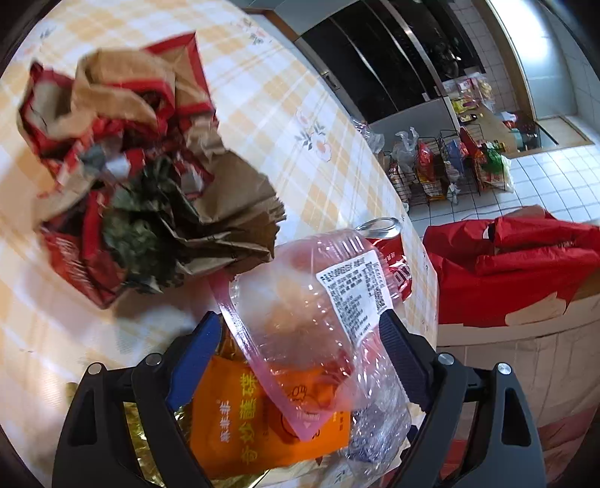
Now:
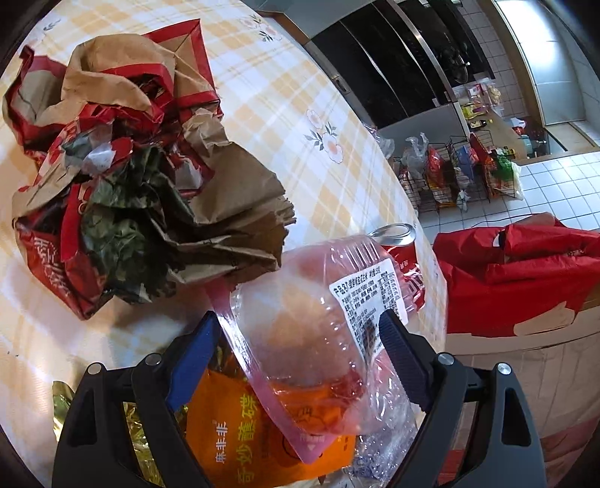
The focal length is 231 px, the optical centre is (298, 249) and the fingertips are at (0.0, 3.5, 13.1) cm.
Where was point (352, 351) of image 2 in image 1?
[339, 332]
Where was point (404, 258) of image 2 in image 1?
[390, 250]
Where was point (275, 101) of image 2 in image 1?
[266, 104]
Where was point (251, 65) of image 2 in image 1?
[243, 69]
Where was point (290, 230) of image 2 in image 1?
[281, 226]
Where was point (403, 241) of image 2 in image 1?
[388, 234]
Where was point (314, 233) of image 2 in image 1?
[304, 228]
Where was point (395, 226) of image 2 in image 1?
[381, 220]
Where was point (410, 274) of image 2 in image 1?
[397, 265]
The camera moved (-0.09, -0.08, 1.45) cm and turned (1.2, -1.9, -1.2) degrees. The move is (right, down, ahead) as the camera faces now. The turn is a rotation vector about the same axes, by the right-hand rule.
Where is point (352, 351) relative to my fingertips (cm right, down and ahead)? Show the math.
Match in image 1: (339, 332)
Lens distortion: too large to triangulate
Depth by eye ≈ 11.5 cm
Right of the camera ≈ 3.0 cm
Down from the camera ≈ 5.6 cm
From the fingertips = (right, down, depth) - fingertips = (3.0, 5.6, 11.5) - (0.0, 3.5, 13.1) = (3.0, 2.1, -1.6) cm
Between the fingers? maybe
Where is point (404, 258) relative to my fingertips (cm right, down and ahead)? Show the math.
Match in image 1: (390, 250)
Lens distortion: small
With the camera's turn undone = (390, 250) rotated by (-1.2, 1.9, 1.2) degrees = (399, 257)
Disparity in x = 399 - 404 = -5 px, too small to triangulate
Depth by eye ≈ 24.2 cm
Right of the camera ≈ 12.0 cm
Down from the camera ≈ 1.0 cm
From the fingertips = (right, down, depth) - fingertips = (12.0, 1.0, 24.2) - (0.0, 3.5, 13.1) = (12.0, -2.5, 11.1) cm
Between the fingers? no
